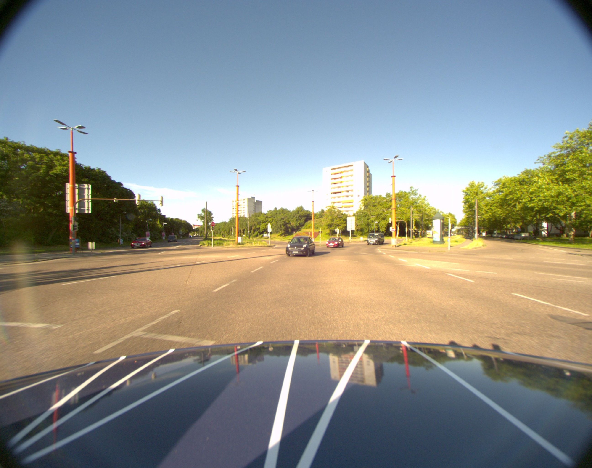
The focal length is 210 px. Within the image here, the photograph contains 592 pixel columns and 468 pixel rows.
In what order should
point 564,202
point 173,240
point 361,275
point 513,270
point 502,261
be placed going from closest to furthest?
point 361,275
point 513,270
point 502,261
point 564,202
point 173,240

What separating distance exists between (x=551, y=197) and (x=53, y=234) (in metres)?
63.8

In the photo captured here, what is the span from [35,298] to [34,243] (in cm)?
3048

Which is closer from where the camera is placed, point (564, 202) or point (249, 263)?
point (249, 263)

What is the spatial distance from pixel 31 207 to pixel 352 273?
144ft

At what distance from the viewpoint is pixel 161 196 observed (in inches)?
937

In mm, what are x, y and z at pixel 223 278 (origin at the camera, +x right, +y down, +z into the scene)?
(-2880, 1659, 8132)

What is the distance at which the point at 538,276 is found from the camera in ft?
31.2

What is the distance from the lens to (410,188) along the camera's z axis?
53.5m

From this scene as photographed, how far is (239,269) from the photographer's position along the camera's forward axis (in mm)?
10007

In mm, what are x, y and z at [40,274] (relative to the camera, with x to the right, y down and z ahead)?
(-12036, 1773, 9759)

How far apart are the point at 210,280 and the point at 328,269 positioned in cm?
559

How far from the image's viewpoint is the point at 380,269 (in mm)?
10892

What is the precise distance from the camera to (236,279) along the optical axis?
8.00 meters

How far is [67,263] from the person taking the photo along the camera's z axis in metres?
13.4

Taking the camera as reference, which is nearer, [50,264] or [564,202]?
[50,264]

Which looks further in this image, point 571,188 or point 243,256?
point 571,188

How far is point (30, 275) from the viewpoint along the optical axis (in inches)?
376

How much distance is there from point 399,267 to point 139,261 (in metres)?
16.9

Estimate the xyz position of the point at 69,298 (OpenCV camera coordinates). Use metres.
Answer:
(-6.40, 1.75, 5.83)

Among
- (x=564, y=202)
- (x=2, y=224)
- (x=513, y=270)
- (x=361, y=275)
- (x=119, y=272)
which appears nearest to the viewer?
(x=361, y=275)

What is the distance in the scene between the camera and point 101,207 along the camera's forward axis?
3395 cm

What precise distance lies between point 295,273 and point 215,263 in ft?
19.8
